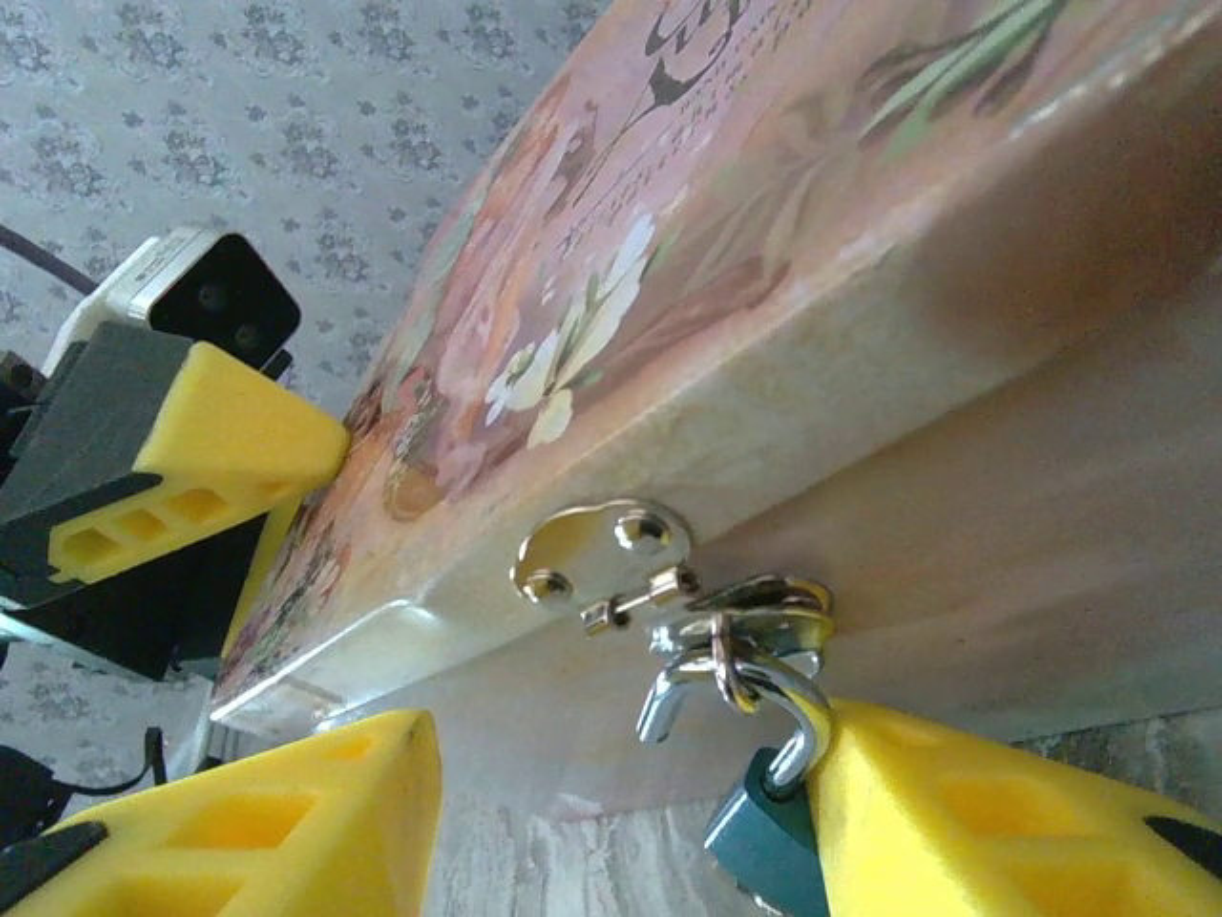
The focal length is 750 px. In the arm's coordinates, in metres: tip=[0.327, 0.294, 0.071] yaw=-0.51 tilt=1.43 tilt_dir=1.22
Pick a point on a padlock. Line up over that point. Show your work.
Padlock: at (762, 839)
Spot straight below the gripper: (635, 748)
Gap right in the image ≈ 0.008 m
Gap up in the image ≈ -0.010 m
Image right, in the arm's axes = (cos(yaw), sin(yaw)) = (cos(-0.51), sin(-0.51)) = (0.873, -0.488)
Image up, in the arm's axes = (-sin(yaw), cos(yaw)) = (0.488, 0.873)
Move = gap right × image right + gap up × image up = 0.008 × (0.873, -0.488) + (-0.010) × (0.488, 0.873) = (0.002, -0.013) m
New position = tip + move = (0.327, 0.294) + (0.002, -0.013) = (0.329, 0.281) m
Length of the move = √(0.002² + (-0.013)²) = 0.013 m
Lined up before the move (within 0.02 m)? 0.013 < 0.02, so yes
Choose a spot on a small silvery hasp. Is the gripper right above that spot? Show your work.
Small silvery hasp: at (602, 545)
Spot straight below the gripper: (635, 748)
Gap right in the image ≈ 0.024 m (as if seen from straight overhead; perspective puts the point's pixel left of the landing spot)
Gap up in the image ≈ 0.001 m
Image right, in the arm's axes = (cos(yaw), sin(yaw)) = (cos(-0.51), sin(-0.51)) = (0.873, -0.488)
Image up, in the arm's axes = (-sin(yaw), cos(yaw)) = (0.488, 0.873)
Move = gap right × image right + gap up × image up = 0.024 × (0.873, -0.488) + 0.001 × (0.488, 0.873) = (0.021, -0.011) m
New position = tip + move = (0.327, 0.294) + (0.021, -0.011) = (0.348, 0.283) m
Length of the move = √(0.021² + (-0.011)²) = 0.024 m
Lined up (within 0.02 m)? 0.024 ≥ 0.02, so no
